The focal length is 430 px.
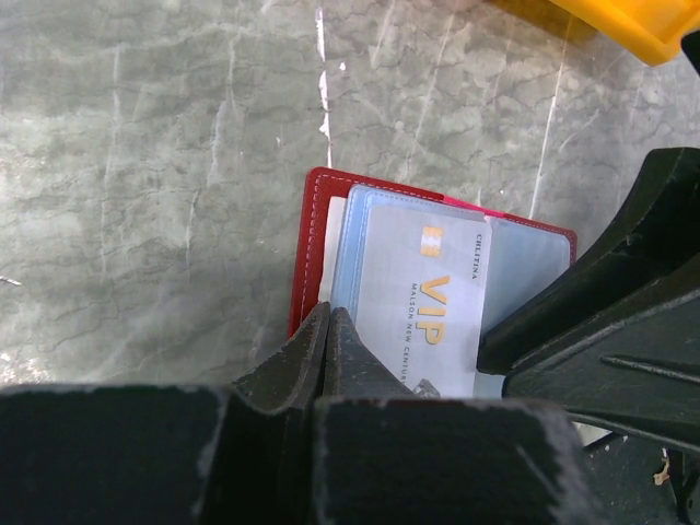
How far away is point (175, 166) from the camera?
0.129 m

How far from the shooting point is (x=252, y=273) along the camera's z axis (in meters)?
0.142

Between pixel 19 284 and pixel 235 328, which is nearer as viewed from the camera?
pixel 19 284

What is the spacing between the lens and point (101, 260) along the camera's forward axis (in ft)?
0.394

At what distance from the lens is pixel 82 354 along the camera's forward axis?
118 millimetres

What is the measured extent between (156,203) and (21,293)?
0.042 m

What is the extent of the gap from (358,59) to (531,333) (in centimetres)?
12.7

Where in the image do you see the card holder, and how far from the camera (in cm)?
(308, 235), 15.1 cm

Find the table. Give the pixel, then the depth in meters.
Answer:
(153, 164), 0.126 meters

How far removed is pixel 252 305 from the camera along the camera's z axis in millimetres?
143

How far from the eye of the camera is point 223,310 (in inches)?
5.43

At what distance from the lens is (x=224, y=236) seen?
0.137 m

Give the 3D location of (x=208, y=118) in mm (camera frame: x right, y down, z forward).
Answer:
(-44, -46, 133)

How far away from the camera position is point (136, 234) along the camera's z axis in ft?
0.408

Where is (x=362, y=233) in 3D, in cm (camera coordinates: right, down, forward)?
(0.5, -1.1, 15.4)

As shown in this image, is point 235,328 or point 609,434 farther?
point 609,434

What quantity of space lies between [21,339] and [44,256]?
0.074 ft

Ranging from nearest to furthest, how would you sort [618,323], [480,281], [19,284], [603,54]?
[19,284]
[618,323]
[480,281]
[603,54]

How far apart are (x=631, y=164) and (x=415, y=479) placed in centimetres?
29.7
